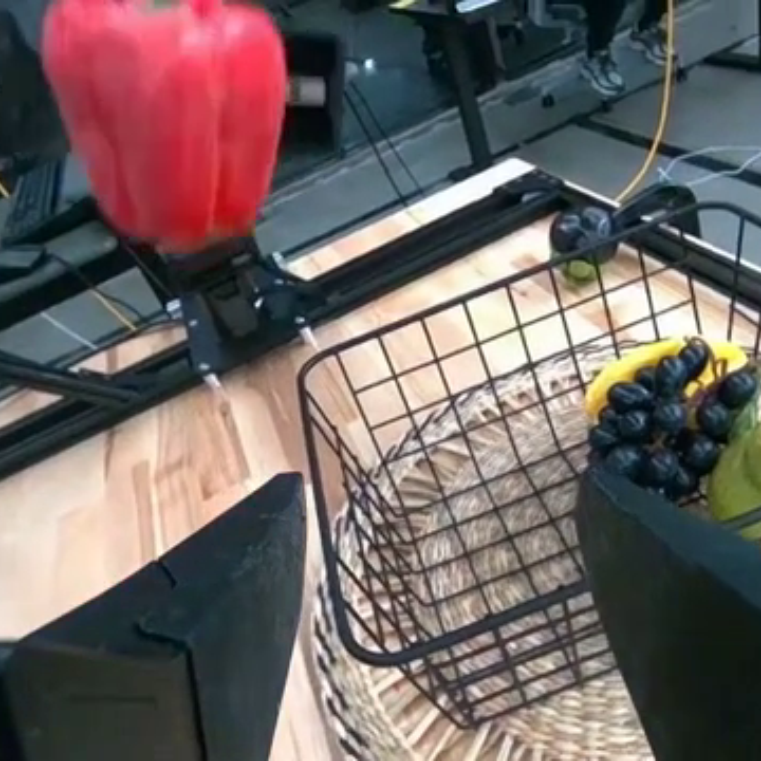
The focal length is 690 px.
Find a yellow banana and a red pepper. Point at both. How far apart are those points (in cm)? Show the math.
Yellow banana: at (643, 356), depth ≈ 41.1 cm
Red pepper: at (165, 72), depth ≈ 20.5 cm
Difference across the image ≈ 23.4 cm
Depth difference = 41.1 - 20.5 = 20.6 cm
Straight-line distance = √(difference across the image² + depth difference²) = √(23.4² + 20.6²) = 31.2 cm
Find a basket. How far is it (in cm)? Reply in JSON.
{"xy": [489, 468], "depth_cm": 48.1}
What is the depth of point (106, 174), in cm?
22.8
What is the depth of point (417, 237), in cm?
78.1
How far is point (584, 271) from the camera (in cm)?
62.3
